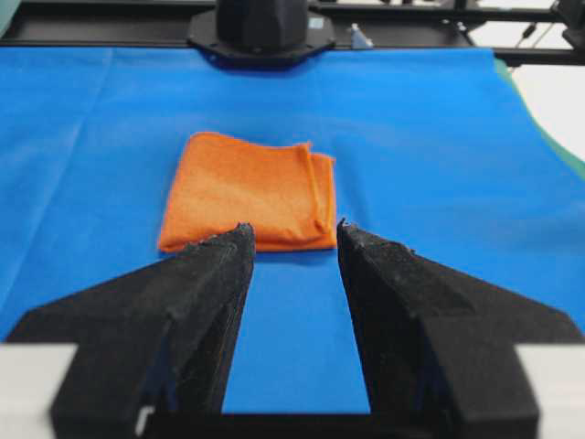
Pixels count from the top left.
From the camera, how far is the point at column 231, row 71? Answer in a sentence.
It's 77.0 cm away.
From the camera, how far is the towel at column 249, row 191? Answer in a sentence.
It's 54.0 cm away.
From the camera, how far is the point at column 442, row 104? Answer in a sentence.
It's 71.2 cm away.
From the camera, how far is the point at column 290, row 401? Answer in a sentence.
It's 38.8 cm away.
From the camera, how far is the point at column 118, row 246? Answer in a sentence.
It's 50.1 cm away.
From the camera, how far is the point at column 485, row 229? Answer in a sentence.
It's 52.9 cm away.
